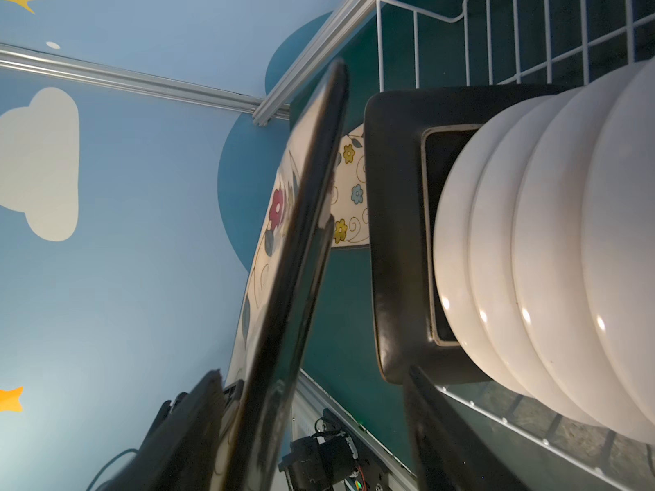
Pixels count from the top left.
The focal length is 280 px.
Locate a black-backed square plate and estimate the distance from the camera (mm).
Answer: column 396, row 255, 195 millimeters
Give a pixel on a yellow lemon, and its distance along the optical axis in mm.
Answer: I don't see a yellow lemon.
